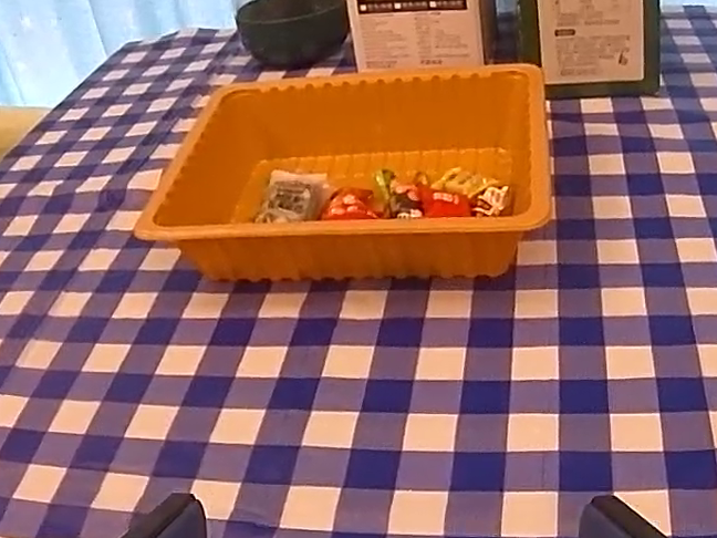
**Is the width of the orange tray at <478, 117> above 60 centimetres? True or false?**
false

